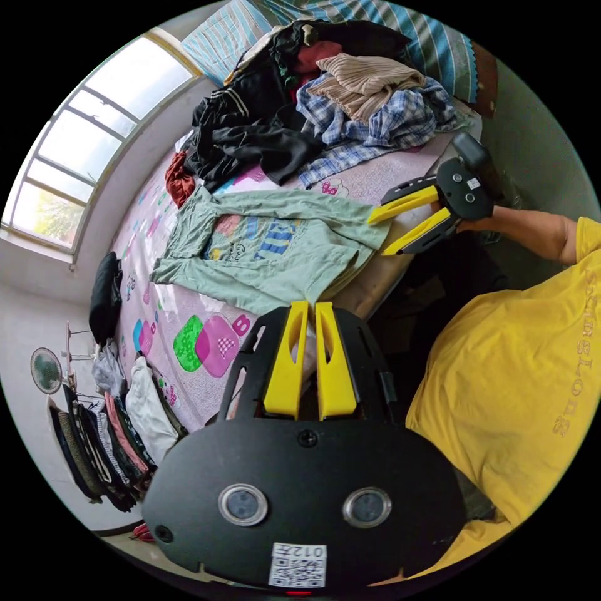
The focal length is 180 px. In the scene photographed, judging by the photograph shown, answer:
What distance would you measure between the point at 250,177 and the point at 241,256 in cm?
29.4

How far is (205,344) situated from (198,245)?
0.289 meters

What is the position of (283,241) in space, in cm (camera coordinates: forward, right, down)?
(36.1, -4.0, -13.6)

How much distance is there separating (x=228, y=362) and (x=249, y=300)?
14.6cm

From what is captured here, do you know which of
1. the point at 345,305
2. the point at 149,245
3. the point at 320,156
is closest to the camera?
the point at 345,305

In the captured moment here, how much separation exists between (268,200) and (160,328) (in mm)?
539

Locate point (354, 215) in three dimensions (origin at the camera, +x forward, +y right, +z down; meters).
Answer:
(0.309, 0.101, -0.176)

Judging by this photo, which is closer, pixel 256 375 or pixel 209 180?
pixel 256 375

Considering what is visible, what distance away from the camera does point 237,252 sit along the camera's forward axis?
407 millimetres

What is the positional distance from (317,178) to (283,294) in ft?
0.991

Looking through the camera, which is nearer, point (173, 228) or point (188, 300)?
point (188, 300)

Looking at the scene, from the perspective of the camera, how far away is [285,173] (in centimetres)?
39.1

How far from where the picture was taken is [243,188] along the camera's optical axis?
1.499ft

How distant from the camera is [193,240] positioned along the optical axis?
47.6 cm

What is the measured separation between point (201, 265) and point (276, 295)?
27.1 cm

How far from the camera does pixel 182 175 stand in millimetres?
586

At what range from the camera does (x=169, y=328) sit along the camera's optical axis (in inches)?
17.82

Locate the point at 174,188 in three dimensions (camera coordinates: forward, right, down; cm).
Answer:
(55.6, -57.3, -52.3)

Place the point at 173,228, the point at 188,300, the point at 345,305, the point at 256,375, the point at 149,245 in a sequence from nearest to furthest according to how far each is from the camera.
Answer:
the point at 256,375
the point at 345,305
the point at 188,300
the point at 173,228
the point at 149,245

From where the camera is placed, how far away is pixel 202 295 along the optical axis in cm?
42.5

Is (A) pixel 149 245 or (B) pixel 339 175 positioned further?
(A) pixel 149 245

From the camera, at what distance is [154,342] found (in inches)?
19.69

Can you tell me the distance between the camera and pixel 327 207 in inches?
12.91
